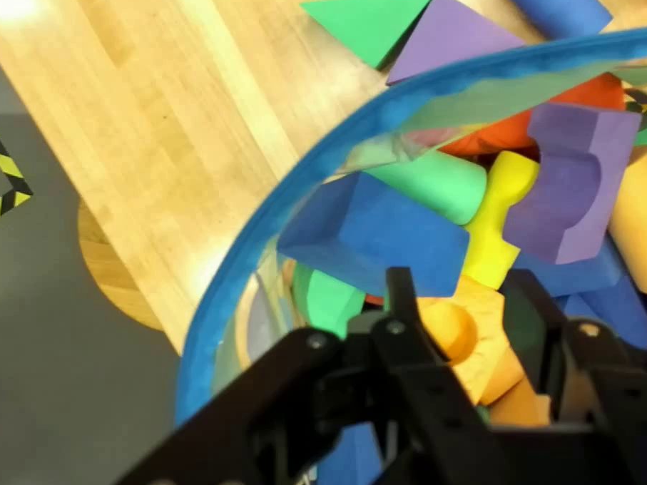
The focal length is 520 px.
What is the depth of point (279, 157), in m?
0.454
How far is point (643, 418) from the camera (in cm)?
9.0
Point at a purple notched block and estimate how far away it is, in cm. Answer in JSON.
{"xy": [563, 179], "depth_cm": 26.1}
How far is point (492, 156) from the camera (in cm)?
30.6
